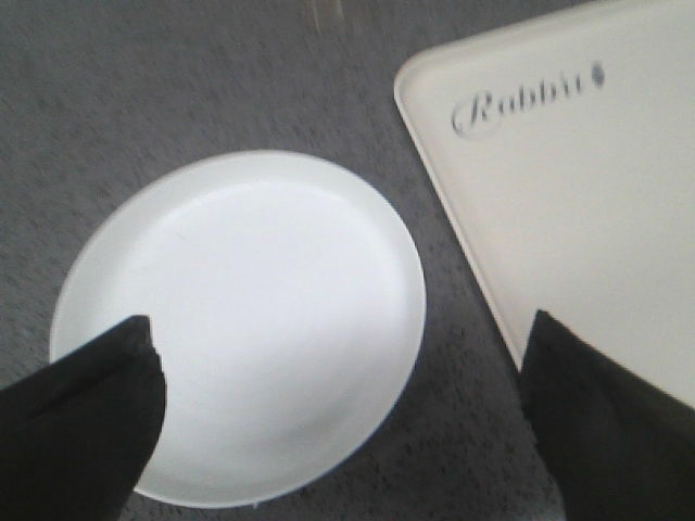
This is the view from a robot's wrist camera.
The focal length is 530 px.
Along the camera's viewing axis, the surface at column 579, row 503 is 0.09 m out.
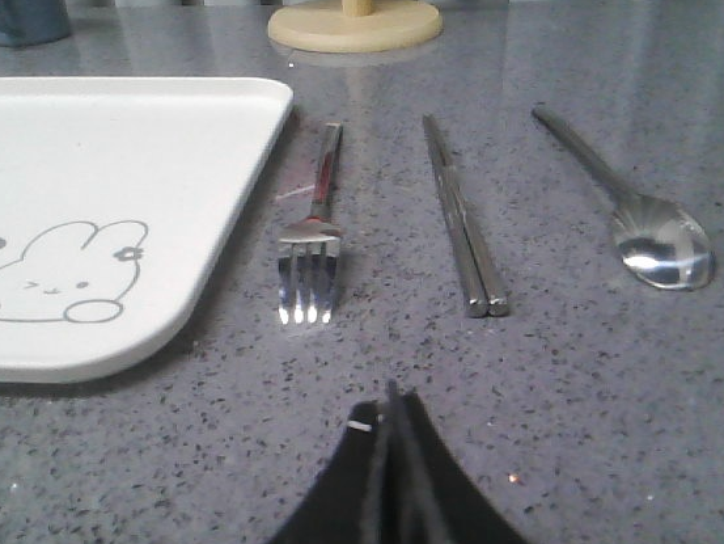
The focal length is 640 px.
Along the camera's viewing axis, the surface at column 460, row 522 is 0.08 m out.
